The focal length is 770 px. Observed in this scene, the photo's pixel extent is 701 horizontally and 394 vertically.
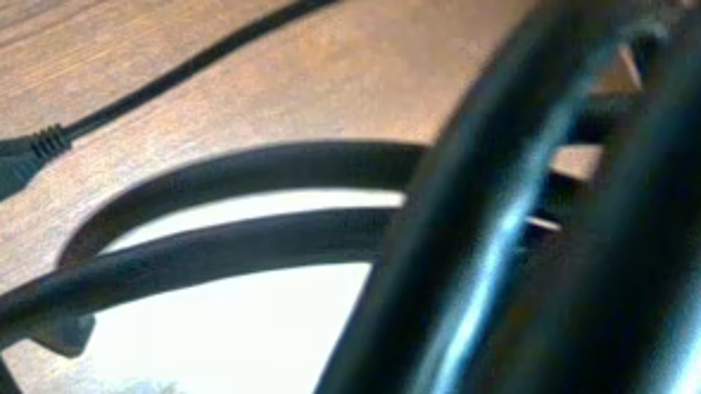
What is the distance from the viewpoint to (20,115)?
41.6 centimetres

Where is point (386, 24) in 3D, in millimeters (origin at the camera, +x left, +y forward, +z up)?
(-25, 623, 135)

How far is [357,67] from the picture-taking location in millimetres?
598

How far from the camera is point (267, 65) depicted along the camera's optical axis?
0.540 meters

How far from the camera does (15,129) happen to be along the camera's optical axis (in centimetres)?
41.3

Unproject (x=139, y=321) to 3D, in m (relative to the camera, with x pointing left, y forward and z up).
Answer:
(0.128, 0.455, -0.076)

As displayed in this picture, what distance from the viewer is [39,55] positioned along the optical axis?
1.398 feet

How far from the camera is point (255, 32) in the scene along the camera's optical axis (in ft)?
1.758

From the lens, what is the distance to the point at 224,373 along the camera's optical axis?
49.3 cm

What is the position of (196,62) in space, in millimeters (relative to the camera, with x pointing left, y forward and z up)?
(102, 500, 89)

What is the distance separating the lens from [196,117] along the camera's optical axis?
1.626ft

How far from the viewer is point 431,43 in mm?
657
